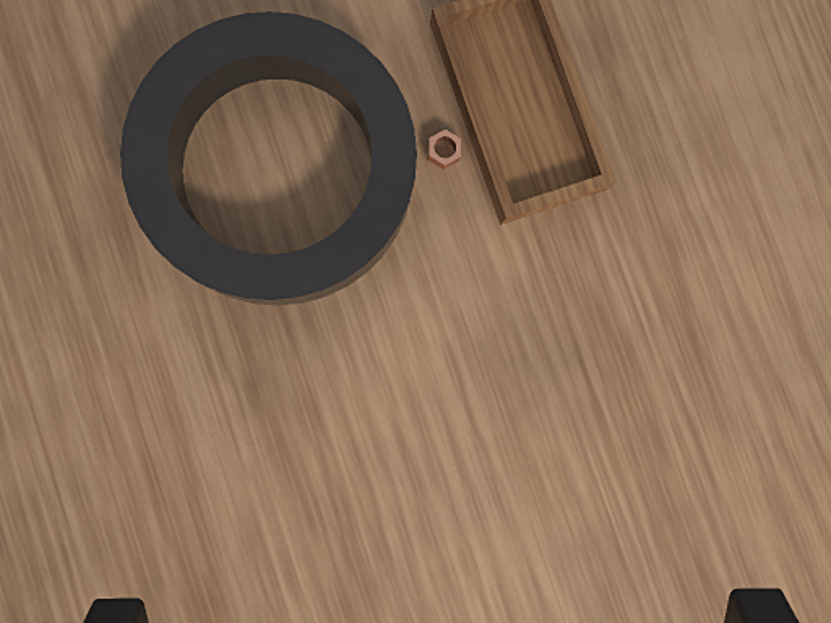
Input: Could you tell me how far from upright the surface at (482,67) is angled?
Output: 90 degrees
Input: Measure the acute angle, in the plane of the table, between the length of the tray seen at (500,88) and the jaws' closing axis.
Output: 72 degrees
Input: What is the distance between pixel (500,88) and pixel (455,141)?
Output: 30 mm
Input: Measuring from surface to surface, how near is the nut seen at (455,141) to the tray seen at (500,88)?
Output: 5 mm
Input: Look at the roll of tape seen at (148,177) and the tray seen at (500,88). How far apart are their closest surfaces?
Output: 24 mm
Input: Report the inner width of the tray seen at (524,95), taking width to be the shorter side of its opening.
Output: 38 mm
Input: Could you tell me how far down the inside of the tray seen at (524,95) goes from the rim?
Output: 9 mm
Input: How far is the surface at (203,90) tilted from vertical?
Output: 1 degree
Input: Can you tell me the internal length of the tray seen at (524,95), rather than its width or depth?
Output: 80 mm
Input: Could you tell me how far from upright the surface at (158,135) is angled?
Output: 90 degrees
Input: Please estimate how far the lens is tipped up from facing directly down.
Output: 6 degrees
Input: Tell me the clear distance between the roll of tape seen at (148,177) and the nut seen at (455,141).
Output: 6 mm
